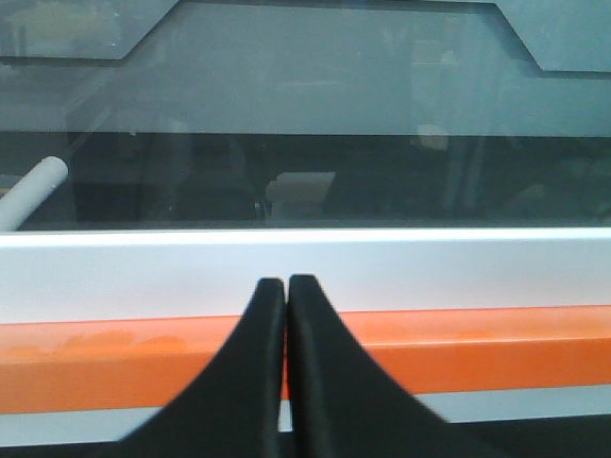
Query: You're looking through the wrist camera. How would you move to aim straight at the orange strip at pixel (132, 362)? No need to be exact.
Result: Shift 6 cm left and 6 cm down.
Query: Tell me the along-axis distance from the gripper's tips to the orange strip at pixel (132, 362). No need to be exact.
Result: I'd say 6 cm.
